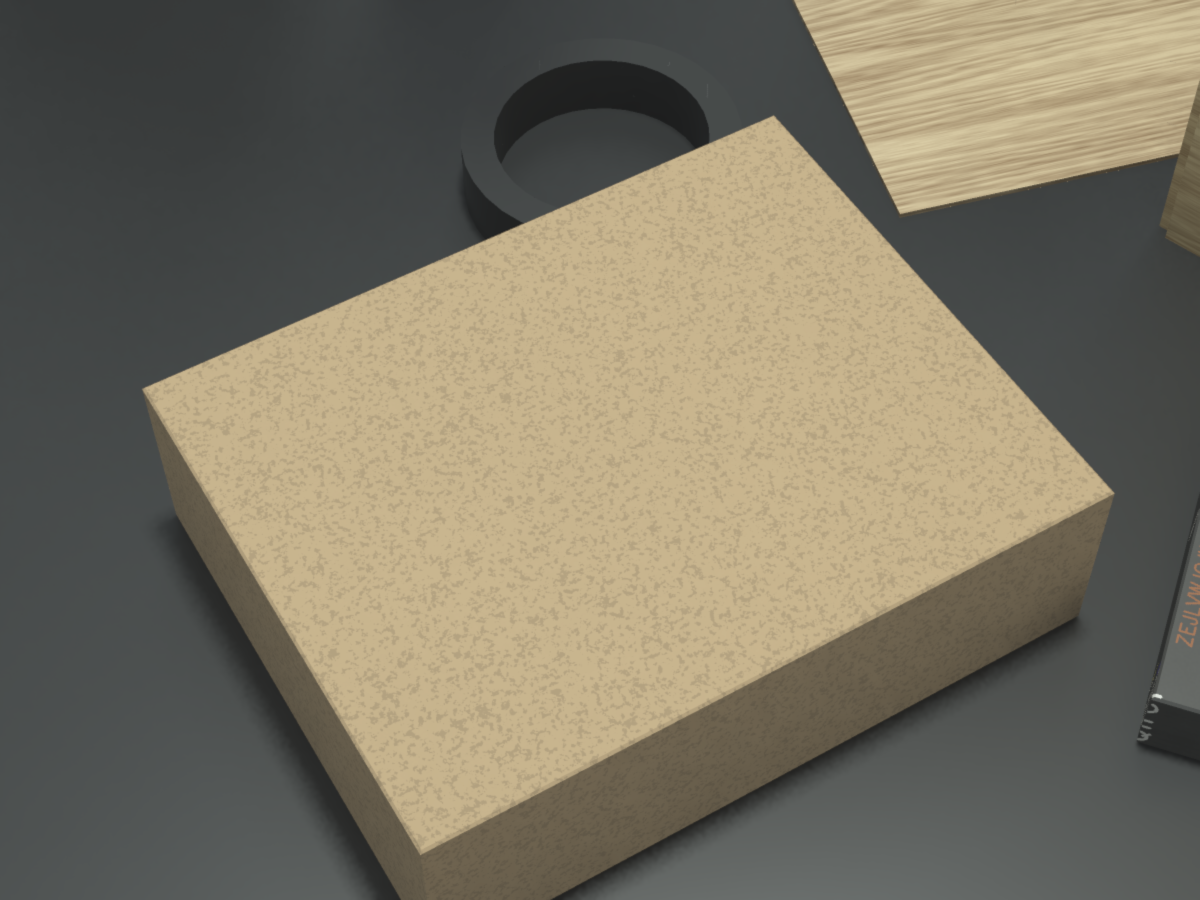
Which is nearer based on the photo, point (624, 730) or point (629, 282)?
point (624, 730)

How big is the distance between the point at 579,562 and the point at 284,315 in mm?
192

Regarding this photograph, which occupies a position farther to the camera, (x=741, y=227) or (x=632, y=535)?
(x=741, y=227)

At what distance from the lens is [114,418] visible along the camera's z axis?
0.750m

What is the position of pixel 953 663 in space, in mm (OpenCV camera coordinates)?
(106, 64, 674)

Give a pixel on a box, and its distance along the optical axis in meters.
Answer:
[621,516], 0.643 meters

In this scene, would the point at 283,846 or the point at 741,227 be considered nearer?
the point at 283,846

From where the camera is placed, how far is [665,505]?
645 mm

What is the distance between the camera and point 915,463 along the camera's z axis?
654 mm

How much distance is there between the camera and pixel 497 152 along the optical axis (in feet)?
2.653

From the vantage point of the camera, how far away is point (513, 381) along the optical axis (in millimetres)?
673

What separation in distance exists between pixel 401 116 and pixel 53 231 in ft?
0.437

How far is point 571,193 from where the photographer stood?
810mm

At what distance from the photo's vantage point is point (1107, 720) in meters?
0.677

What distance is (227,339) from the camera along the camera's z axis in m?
0.770

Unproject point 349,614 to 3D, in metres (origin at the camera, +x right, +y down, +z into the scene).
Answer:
(-0.069, 0.045, 0.624)

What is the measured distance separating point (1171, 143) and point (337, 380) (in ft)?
1.095

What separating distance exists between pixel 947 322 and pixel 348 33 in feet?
0.963
